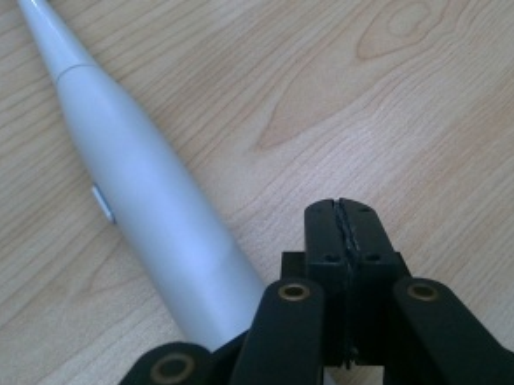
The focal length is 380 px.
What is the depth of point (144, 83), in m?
0.140
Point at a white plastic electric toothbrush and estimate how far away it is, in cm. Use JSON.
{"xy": [151, 198], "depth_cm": 9.7}
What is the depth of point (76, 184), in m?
0.124
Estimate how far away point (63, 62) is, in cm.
13.0
